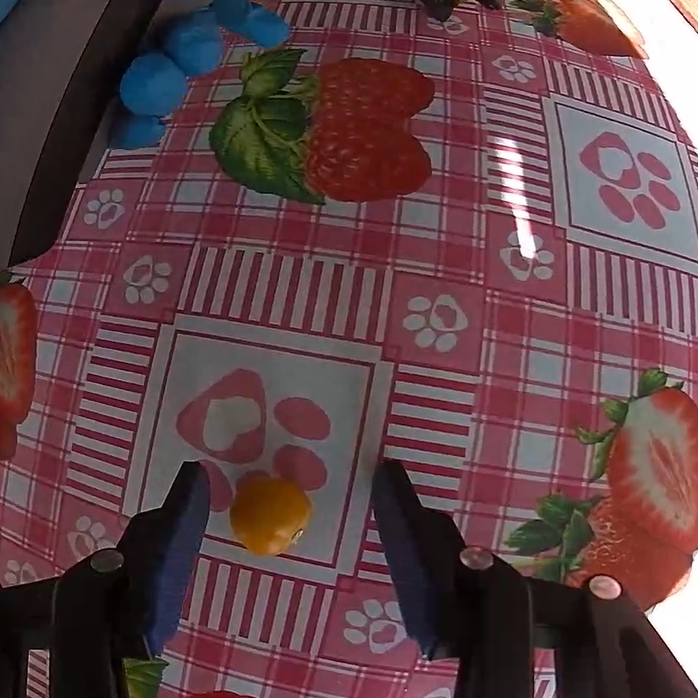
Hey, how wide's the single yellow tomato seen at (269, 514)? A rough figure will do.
2 centimeters

